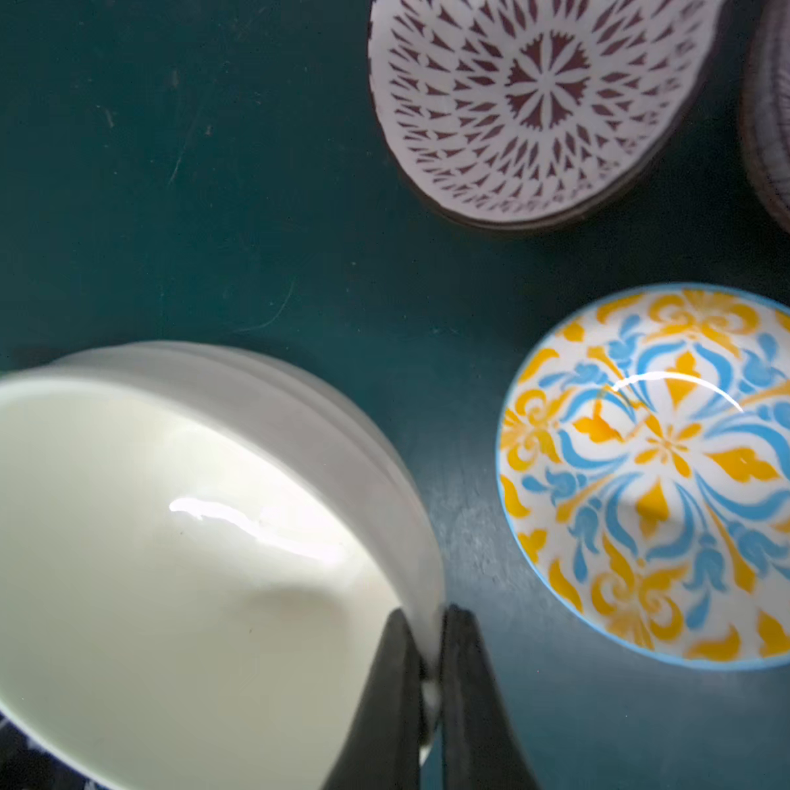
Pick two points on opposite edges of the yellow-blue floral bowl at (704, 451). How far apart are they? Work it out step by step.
Physical size ≈ 12.4 cm
Edges: (664, 660), (743, 293)
Apparent size = sqrt((743 - 664)^2 + (660 - 293)^2) = 375 px
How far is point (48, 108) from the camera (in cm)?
31.9
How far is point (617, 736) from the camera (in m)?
0.235
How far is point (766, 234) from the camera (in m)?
0.186
